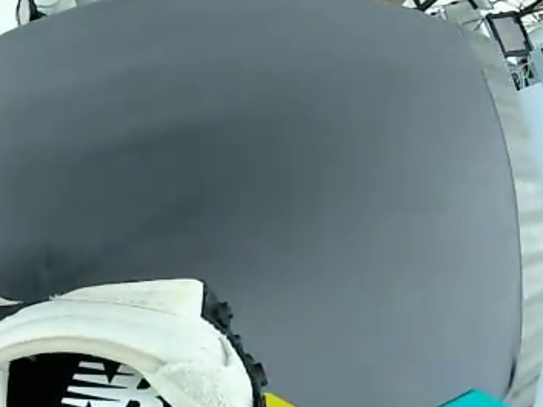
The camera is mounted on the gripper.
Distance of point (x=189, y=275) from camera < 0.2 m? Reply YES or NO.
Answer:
NO
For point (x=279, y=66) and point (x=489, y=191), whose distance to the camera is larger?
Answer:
Point (x=489, y=191)
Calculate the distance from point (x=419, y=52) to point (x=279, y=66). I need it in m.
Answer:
Roughly 0.246 m
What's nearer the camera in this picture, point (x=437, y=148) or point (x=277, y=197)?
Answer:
Point (x=277, y=197)
